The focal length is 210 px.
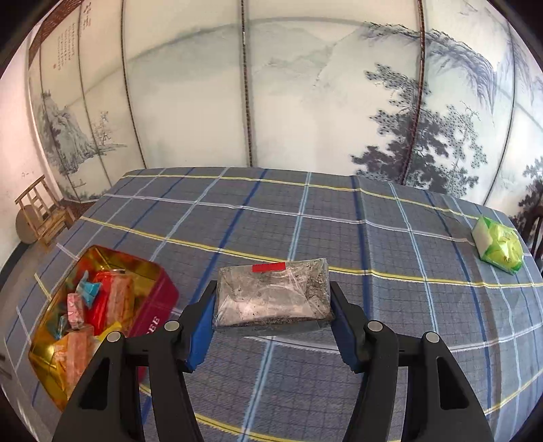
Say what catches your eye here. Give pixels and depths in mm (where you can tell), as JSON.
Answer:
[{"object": "clear-wrapped grey snack bar", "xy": [272, 296]}, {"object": "red tin", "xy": [160, 306], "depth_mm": 201}, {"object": "painted landscape screen", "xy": [272, 102], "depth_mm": 520}]

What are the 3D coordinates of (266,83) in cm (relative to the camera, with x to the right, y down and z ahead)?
(-1.7, -41.3, 48.3)

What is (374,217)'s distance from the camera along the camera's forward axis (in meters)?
0.350

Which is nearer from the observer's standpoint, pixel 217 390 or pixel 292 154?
pixel 217 390

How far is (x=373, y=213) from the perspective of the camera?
0.362 meters

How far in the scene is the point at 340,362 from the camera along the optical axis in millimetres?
176

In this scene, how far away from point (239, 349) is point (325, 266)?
149 mm

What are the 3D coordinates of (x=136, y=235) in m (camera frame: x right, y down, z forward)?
(-0.255, 0.009, 0.334)

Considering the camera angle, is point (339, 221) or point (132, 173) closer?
point (339, 221)

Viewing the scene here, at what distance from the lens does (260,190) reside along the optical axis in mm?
425

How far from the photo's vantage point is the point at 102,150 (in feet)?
2.671

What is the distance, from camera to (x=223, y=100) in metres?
0.539

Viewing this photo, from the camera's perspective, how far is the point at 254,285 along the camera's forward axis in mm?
105

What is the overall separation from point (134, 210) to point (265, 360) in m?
0.413

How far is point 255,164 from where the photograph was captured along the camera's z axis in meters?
0.670

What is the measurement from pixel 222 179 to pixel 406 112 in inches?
21.20

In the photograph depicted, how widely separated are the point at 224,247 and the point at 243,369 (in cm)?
17.9

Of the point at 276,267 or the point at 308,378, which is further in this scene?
the point at 308,378
